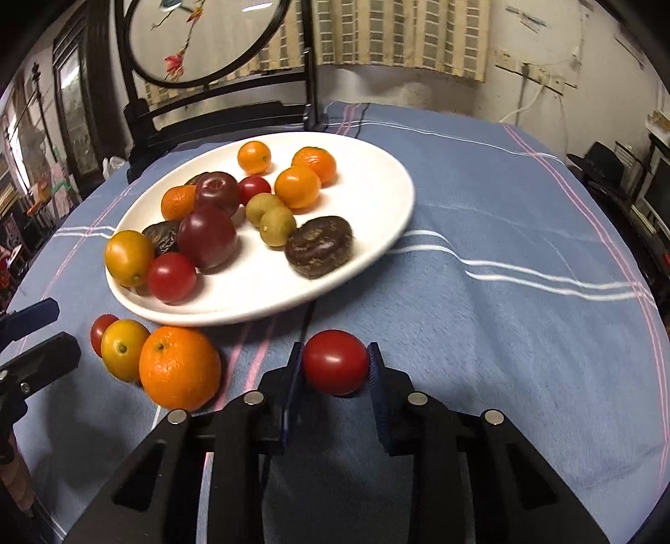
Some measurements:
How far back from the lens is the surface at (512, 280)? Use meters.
The depth is 0.155 meters.
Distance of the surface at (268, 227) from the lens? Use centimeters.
It's 15.7 centimeters away.
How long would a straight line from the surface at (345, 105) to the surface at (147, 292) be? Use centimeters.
That's roughly 51.1 centimeters.
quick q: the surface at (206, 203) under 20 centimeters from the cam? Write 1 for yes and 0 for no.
1
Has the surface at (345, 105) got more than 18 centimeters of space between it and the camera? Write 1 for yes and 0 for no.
1
